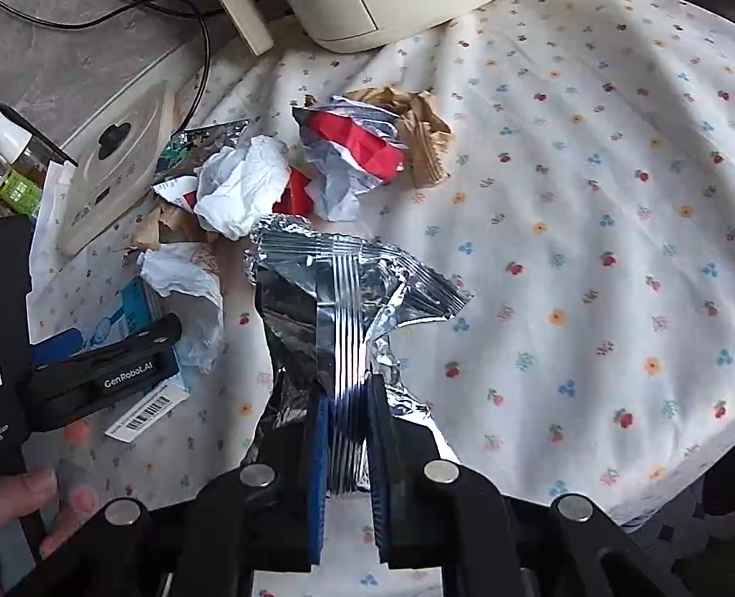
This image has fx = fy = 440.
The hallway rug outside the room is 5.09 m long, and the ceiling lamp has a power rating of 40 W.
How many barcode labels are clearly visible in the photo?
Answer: There is one clearly visible barcode label.
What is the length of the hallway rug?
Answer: The hallway rug is 5.09 m long.
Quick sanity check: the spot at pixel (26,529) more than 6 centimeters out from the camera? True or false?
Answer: True
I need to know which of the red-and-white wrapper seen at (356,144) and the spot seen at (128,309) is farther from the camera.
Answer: The spot seen at (128,309)
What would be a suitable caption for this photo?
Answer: Robotic gripper holding a silver foil packet
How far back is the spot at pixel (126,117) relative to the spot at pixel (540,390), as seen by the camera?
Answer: 30.0 centimeters
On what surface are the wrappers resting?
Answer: A table covered with a floral-patterned white cloth
